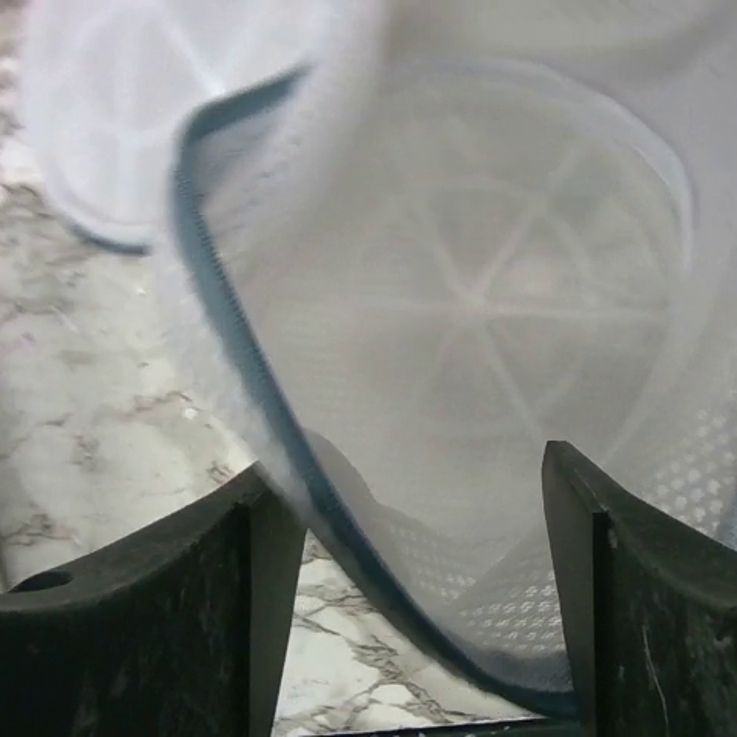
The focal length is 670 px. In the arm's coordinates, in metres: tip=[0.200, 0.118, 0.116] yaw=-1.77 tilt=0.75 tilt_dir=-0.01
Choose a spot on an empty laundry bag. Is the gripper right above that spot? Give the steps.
Empty laundry bag: at (476, 307)
Going straight down, the gripper lands at: (477, 385)
Error right in the image ≈ -0.001 m
Error up in the image ≈ 0.028 m
Image right, in the arm's axes = (cos(yaw), sin(yaw)) = (cos(-1.77), sin(-1.77)) = (-0.198, -0.980)
Image up, in the arm's axes = (-sin(yaw), cos(yaw)) = (0.980, -0.198)
Move = error right × image right + error up × image up = -0.001 × (-0.198, -0.980) + 0.028 × (0.980, -0.198) = (0.028, -0.005) m
New position = tip + move = (0.200, 0.118) + (0.028, -0.005) = (0.228, 0.113) m
Distance to move = √(0.028² + (-0.005)²) = 0.028 m
Lined up (within 0.02 m)? 0.028 ≥ 0.02, so no
